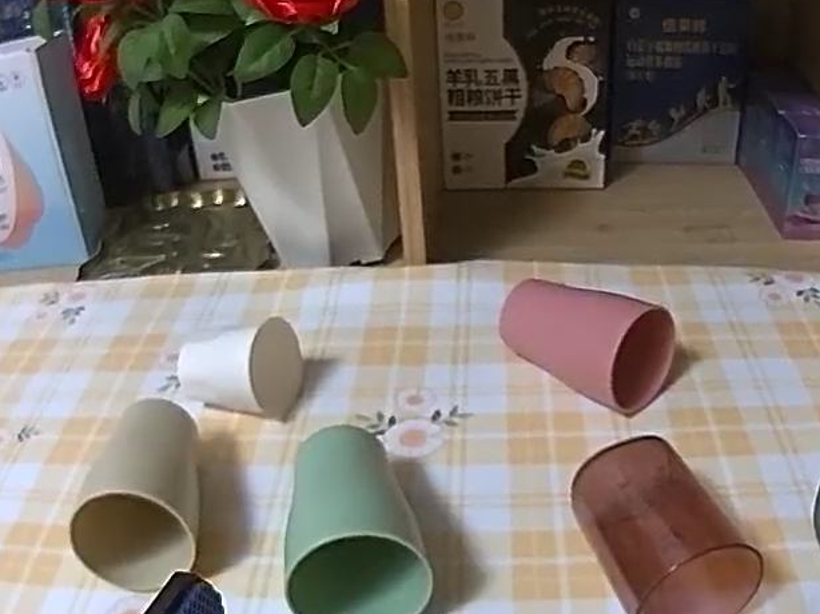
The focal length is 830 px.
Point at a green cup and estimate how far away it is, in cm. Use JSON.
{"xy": [358, 578], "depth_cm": 41.9}
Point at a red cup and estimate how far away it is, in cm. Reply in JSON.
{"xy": [602, 343], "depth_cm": 50.4}
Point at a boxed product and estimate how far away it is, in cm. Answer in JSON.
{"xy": [521, 43], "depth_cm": 77.5}
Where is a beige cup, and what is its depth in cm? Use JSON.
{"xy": [143, 489], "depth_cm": 38.7}
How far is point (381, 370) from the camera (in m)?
0.576
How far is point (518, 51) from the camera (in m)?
0.778
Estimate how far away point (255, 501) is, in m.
0.474
